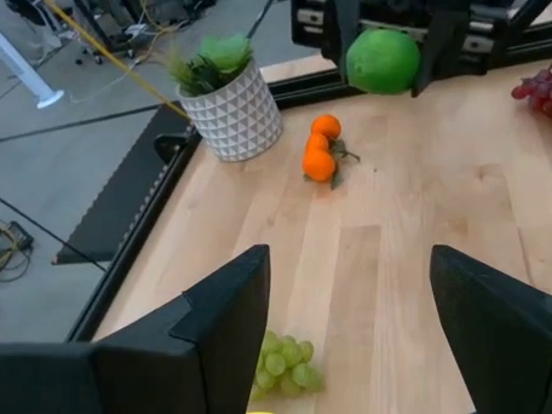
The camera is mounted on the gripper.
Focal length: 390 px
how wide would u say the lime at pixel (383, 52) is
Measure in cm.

5.2 cm

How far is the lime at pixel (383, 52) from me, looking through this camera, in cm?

26.9 cm

